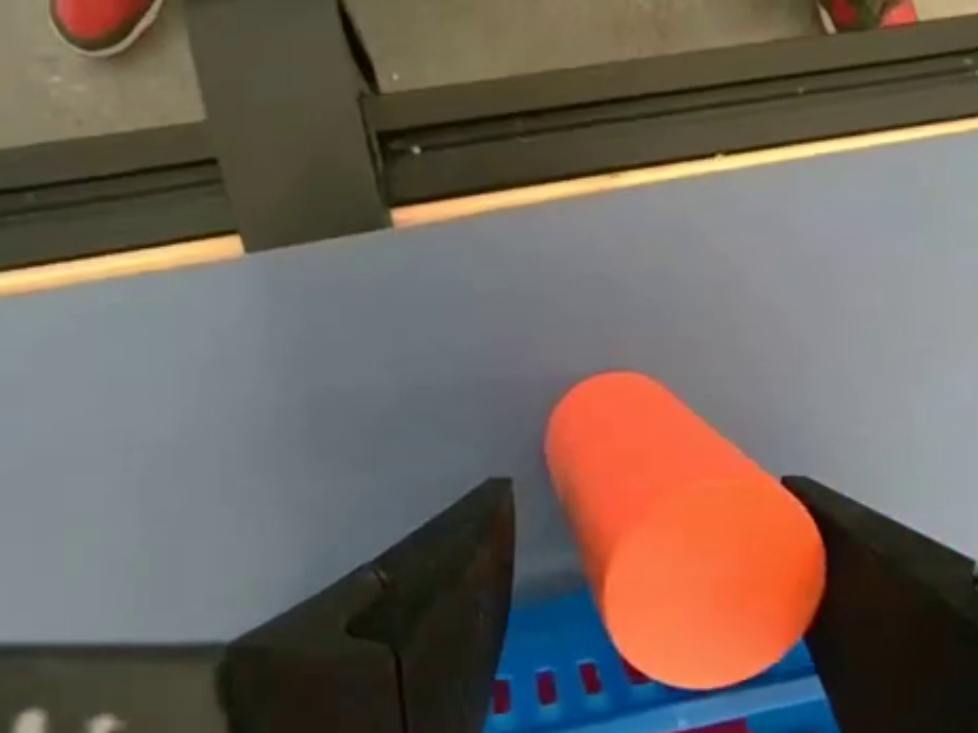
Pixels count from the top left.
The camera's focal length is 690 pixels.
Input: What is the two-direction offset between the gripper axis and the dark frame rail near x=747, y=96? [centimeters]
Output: The in-plane displacement from the gripper axis to the dark frame rail near x=747, y=96 amounts to 2.3 centimeters to the right and 6.1 centimeters up.
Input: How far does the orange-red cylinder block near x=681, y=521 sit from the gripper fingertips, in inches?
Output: About 1.1 inches from the orange-red cylinder block near x=681, y=521.
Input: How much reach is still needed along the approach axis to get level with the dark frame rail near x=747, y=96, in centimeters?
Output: 5.2 centimeters in the pointing direction.
